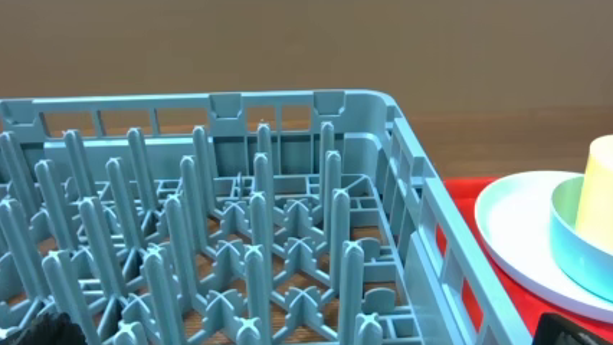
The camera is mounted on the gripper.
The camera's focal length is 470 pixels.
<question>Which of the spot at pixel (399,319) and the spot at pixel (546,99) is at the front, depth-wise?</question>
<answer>The spot at pixel (399,319)</answer>
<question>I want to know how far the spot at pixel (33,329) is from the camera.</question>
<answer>Approximately 8.1 centimetres</answer>
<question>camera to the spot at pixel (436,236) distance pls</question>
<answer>Approximately 29.1 centimetres</answer>
